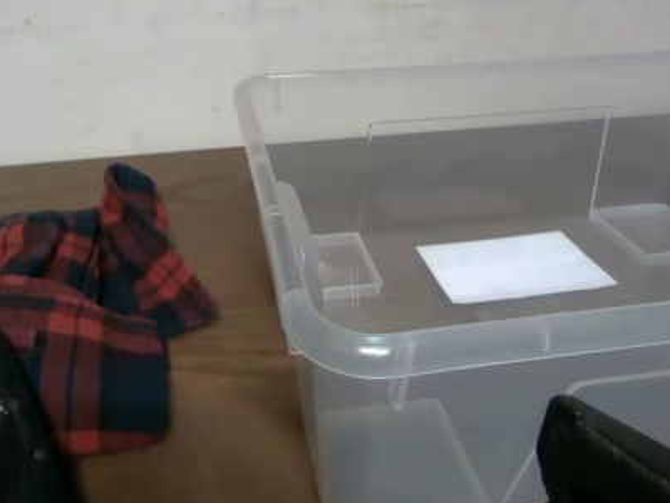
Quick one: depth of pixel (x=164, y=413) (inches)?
11.3
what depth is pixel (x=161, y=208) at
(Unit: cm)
39.6
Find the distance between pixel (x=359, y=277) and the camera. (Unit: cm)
40.4
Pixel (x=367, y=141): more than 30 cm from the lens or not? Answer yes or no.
yes
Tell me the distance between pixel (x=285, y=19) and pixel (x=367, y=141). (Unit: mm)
232
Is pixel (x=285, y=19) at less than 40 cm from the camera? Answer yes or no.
no
